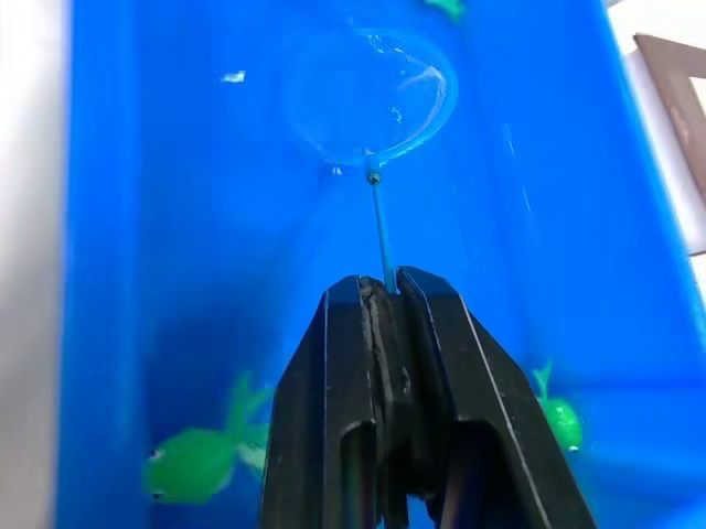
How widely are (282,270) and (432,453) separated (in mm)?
104

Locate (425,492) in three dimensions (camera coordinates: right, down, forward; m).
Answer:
(0.010, 0.034, 0.062)

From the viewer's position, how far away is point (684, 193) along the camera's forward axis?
13.02 inches

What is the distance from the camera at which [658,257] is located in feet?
0.546

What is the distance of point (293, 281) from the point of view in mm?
156

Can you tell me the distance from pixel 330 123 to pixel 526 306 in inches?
4.79

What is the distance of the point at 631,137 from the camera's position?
0.565 feet

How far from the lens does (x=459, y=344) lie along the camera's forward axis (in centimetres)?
6.5

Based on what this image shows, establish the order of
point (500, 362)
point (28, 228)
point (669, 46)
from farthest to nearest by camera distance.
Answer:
point (669, 46)
point (28, 228)
point (500, 362)

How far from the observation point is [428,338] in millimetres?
67

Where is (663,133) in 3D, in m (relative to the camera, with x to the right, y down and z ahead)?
(0.244, -0.100, 0.338)

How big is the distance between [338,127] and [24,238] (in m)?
0.109

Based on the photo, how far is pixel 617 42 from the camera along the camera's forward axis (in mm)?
180

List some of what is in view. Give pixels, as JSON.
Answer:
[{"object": "net", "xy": [368, 93]}]

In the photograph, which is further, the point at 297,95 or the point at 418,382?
the point at 297,95

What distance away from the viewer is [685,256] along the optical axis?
0.161 meters

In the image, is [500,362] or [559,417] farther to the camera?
[559,417]

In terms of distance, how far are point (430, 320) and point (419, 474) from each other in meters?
0.023
